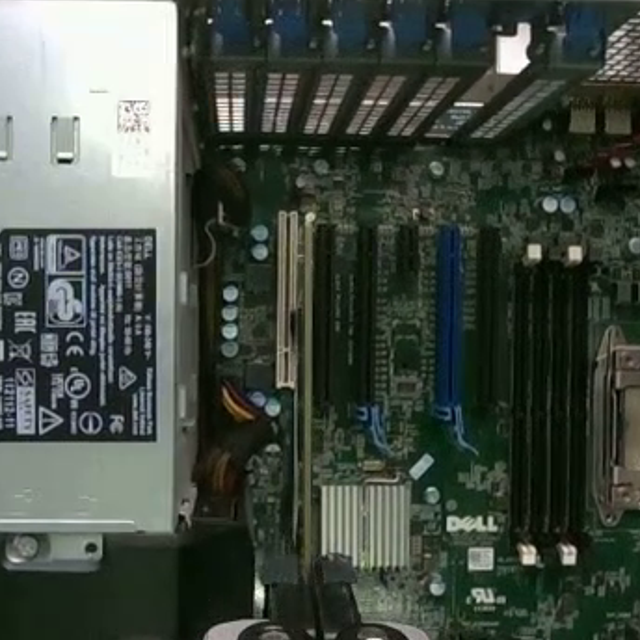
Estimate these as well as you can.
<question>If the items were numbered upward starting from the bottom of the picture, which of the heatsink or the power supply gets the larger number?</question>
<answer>The power supply</answer>
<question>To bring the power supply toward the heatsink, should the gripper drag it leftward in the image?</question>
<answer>No</answer>
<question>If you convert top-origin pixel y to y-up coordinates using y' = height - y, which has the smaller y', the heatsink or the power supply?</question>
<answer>The heatsink</answer>
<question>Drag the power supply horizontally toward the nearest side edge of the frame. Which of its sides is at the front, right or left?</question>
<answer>Left</answer>
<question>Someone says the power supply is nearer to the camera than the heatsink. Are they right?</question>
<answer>Yes</answer>
